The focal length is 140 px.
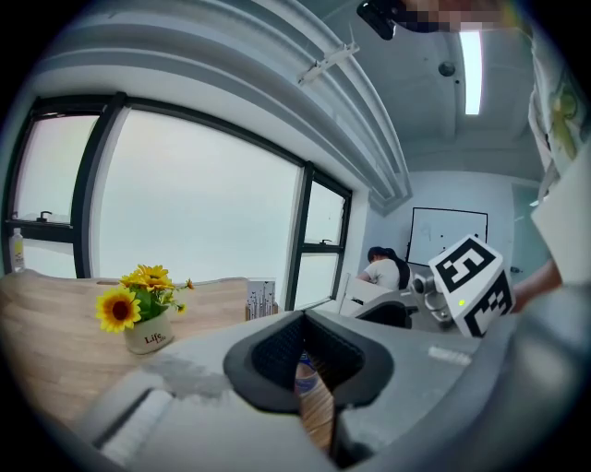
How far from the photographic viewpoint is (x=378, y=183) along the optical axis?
178.4cm

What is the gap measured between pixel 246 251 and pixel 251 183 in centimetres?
52.8

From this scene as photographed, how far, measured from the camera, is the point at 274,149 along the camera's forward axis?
1047 millimetres

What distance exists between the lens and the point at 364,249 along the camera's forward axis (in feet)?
5.53

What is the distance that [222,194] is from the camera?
0.89 m

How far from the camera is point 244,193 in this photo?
3.239 ft

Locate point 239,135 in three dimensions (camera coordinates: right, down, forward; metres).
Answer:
(-0.443, -0.774, 0.876)

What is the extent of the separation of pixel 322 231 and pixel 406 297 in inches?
56.31

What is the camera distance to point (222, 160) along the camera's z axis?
85.3 cm

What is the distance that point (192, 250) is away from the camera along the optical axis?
79.5 centimetres

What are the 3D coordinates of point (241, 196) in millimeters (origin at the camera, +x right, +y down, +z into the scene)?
(-421, -304, 977)

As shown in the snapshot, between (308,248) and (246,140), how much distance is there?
1124mm

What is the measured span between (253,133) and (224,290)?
1.11 metres

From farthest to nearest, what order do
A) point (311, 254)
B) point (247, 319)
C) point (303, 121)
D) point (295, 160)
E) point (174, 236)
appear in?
point (311, 254) → point (295, 160) → point (303, 121) → point (174, 236) → point (247, 319)

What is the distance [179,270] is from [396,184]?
2.59 metres

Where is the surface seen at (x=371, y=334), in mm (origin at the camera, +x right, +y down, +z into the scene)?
(40, 53, 61)

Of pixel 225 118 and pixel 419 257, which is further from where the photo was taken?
pixel 419 257

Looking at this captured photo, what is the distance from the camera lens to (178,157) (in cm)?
66.3

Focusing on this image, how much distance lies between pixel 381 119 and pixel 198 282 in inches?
61.82

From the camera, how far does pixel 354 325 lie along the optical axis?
0.246 feet

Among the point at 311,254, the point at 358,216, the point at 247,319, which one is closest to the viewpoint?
the point at 247,319

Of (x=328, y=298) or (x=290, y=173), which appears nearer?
(x=290, y=173)
